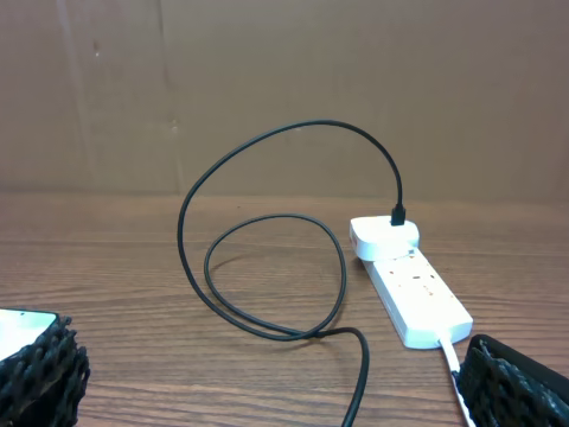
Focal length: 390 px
Q1. Moving forward 50 centimetres along where it's aimed, does the hand stay short of the phone? Return a boolean.
A1. False

Q2. Is the phone to the gripper's left or to its right?
A2. Left.

